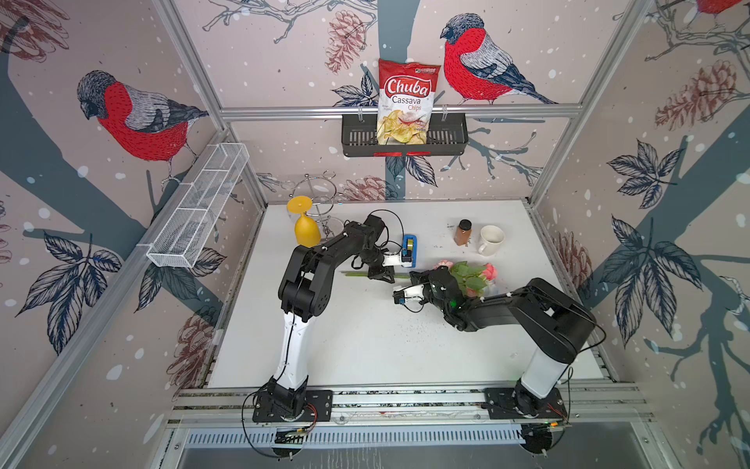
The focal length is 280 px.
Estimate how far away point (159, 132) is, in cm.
73.1
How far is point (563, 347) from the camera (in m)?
0.461
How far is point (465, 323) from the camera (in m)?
0.691
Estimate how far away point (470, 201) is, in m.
1.282
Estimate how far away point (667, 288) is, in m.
0.675
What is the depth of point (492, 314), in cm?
60.6
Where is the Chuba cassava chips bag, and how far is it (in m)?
(405, 91), 0.844 m
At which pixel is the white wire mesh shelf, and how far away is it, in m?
(179, 240), 0.717 m
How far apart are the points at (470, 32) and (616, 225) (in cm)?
69.3
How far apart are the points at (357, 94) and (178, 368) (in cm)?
95.9
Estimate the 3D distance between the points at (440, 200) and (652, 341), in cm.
80.8
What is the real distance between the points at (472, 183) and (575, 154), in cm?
37.5
